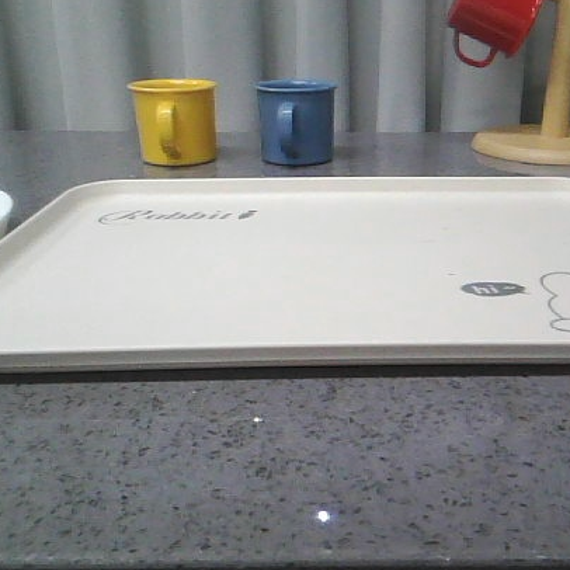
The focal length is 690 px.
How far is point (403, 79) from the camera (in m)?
0.751
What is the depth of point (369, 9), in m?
0.783
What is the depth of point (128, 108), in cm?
77.2
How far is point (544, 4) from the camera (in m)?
0.627
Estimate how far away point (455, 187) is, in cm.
50.8
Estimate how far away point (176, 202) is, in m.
0.502
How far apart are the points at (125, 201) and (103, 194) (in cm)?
1.6
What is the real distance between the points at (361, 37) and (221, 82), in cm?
17.4
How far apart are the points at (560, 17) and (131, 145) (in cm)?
47.3
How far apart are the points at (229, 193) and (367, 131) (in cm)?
36.8
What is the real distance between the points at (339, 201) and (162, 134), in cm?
18.1
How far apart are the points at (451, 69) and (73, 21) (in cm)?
40.9
